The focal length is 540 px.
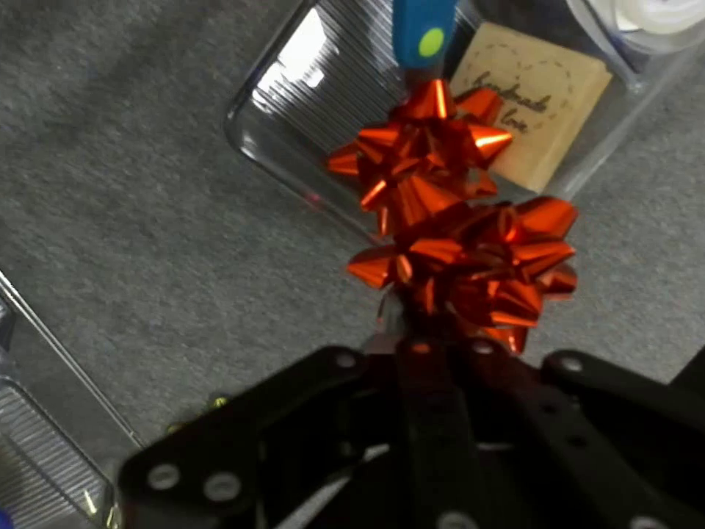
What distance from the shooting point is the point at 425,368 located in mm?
119

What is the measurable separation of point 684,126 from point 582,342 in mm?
139

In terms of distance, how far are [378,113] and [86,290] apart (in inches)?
5.83

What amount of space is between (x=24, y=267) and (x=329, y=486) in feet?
0.556

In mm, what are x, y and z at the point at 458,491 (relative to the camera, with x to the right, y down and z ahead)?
(15, 31, 75)

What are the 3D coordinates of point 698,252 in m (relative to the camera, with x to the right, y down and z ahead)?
(0.217, -0.008, 0.350)

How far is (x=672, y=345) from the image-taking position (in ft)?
1.271

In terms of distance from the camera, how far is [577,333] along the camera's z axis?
347 millimetres

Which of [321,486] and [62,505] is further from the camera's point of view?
[62,505]

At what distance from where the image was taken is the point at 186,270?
0.785 ft

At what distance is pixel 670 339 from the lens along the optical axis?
0.383 metres

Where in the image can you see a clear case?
(236,121)

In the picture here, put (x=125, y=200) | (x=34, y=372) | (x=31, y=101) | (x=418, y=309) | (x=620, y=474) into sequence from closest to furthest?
(x=620, y=474), (x=418, y=309), (x=31, y=101), (x=125, y=200), (x=34, y=372)

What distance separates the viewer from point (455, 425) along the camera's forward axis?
0.305 feet

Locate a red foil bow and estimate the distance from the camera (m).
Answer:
(481, 258), 0.154 m

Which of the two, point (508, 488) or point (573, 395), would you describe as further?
point (573, 395)

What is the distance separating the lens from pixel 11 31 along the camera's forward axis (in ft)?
0.586

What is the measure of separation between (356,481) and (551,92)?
0.561 feet

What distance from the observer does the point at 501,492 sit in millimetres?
85
